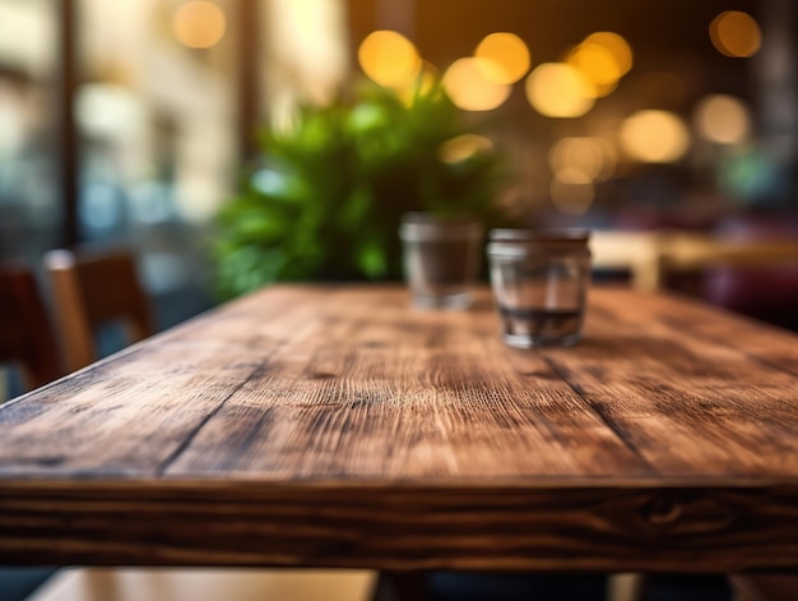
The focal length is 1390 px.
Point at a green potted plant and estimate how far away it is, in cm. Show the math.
Position in the image: (352, 189)
Opposite edges: (214, 253), (472, 133)
Size in pixels = √((472 - 214)² + (253 - 133)²) = 285 px
True size ≈ 48.0 cm
Distance from the camera = focal length · true size / size in pixels = 1390 · 48.0 / 285 = 234.1 cm
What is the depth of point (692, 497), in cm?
119.7
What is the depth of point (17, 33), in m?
2.776
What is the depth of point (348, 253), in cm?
232.4
